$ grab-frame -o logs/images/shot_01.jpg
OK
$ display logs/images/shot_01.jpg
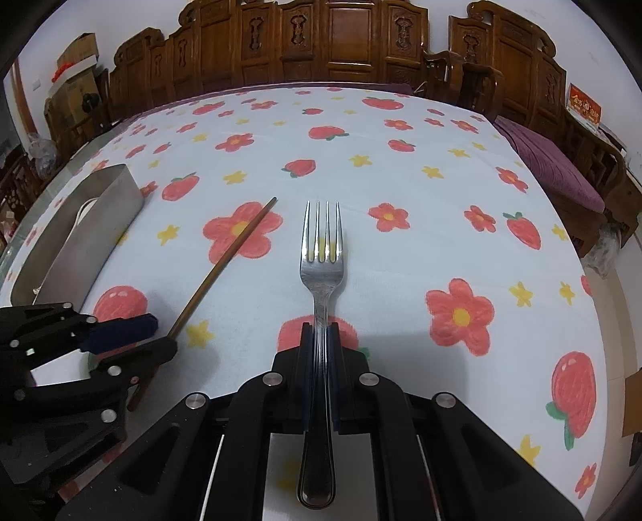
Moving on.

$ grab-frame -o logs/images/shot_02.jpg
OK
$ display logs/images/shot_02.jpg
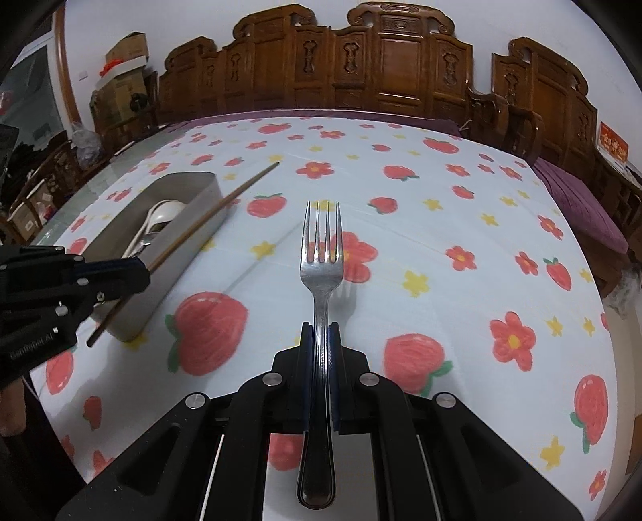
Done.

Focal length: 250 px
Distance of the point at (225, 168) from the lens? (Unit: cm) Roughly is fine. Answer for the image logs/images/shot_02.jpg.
about 39 centimetres
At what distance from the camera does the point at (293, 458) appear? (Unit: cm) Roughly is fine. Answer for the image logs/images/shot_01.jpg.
about 10 centimetres
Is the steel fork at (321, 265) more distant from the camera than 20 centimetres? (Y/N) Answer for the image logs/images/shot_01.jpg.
N
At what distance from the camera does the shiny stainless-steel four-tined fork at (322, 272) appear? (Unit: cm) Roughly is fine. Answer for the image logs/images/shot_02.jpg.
about 15 centimetres
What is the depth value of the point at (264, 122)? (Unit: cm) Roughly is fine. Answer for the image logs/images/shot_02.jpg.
about 57 centimetres
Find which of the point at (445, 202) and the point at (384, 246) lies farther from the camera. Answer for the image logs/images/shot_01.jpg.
the point at (445, 202)
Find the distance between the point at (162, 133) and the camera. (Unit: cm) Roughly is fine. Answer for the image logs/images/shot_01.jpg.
about 38 centimetres
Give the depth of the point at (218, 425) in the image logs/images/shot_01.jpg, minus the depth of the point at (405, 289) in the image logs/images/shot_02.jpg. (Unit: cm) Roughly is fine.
-14 centimetres
